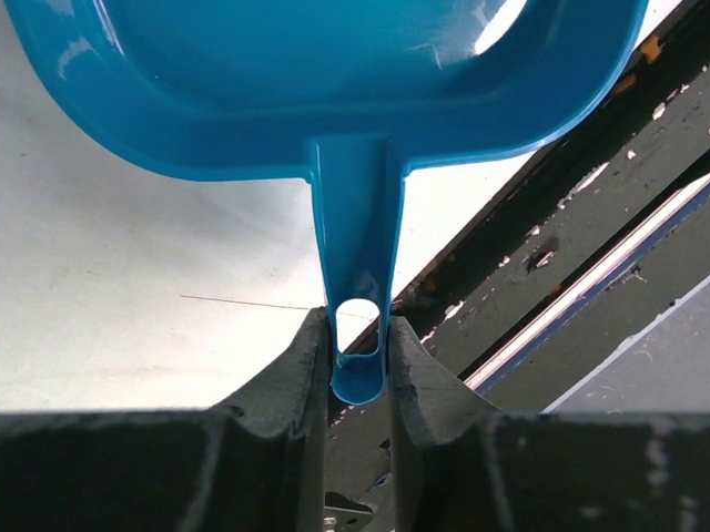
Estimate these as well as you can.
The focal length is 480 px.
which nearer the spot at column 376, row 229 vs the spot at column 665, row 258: the spot at column 376, row 229
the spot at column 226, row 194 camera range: 150 millimetres
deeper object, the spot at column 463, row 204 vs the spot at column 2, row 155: the spot at column 463, row 204
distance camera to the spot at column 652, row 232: 215 millimetres
